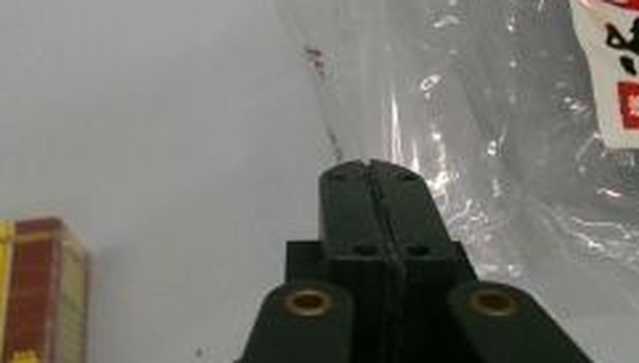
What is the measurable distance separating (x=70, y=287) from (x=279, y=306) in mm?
80

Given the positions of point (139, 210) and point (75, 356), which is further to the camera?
point (139, 210)

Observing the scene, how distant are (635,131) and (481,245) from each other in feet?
0.18

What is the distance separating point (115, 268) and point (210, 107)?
5.7 cm

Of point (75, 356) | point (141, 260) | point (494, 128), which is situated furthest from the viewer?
point (494, 128)

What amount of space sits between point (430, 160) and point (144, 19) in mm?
107

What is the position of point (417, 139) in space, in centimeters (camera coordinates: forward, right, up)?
(17.2, 2.9, 1.3)

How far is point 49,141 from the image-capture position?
16.8cm

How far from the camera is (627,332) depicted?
0.15 meters

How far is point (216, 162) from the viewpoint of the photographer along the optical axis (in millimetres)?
168

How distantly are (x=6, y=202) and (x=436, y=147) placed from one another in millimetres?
124

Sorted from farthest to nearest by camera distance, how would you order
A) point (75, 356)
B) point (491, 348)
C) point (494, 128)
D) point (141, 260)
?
point (494, 128) > point (141, 260) > point (75, 356) > point (491, 348)

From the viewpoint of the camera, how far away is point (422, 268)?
8.1 cm

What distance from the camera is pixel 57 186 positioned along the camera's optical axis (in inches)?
6.34

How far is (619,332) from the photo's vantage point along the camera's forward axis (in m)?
0.15

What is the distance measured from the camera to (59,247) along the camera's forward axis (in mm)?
128

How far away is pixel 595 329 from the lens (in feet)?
0.49

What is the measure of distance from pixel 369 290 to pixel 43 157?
124 millimetres

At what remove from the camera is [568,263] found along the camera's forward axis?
15.5 cm

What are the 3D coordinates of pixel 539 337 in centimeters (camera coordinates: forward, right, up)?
(6.6, 2.5, -1.8)

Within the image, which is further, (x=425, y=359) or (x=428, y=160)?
(x=428, y=160)

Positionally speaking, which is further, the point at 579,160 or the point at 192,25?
the point at 192,25

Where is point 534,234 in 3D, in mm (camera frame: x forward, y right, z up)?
(161, 60, -15)
